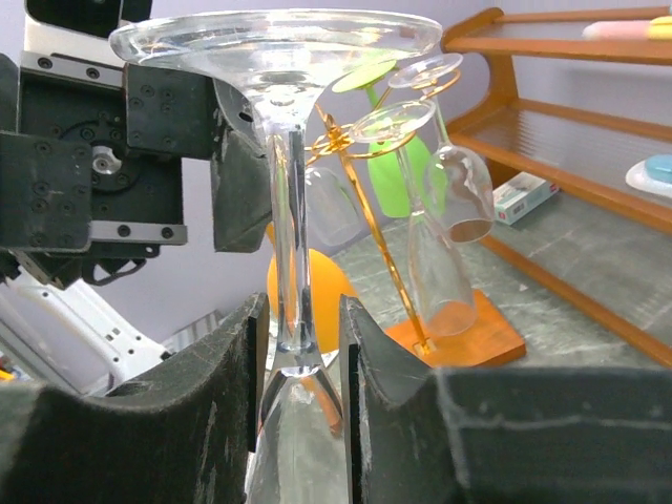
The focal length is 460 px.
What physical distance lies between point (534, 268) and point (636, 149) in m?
0.189

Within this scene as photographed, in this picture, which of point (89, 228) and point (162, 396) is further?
point (89, 228)

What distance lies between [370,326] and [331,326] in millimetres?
314

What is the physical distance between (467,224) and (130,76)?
1.169ft

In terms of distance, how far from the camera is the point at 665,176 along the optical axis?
46.1cm

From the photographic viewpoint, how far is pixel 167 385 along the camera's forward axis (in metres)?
0.075

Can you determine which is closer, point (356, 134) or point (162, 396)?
point (162, 396)

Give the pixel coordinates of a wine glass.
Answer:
[298, 345]

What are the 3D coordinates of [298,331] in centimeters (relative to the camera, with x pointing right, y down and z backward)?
(-1.0, 2.2, -12.7)

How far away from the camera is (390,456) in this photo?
54 millimetres

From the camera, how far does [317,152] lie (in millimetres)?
452

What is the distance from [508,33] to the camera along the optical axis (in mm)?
635

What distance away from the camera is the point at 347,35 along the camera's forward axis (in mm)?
109

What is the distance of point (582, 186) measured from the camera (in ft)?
1.674

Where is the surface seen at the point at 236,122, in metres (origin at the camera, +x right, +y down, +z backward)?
(-0.046, -0.060, -0.208)

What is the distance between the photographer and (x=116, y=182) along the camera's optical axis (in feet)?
0.709

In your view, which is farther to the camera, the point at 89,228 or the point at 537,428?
the point at 89,228

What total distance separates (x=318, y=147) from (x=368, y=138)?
117 mm
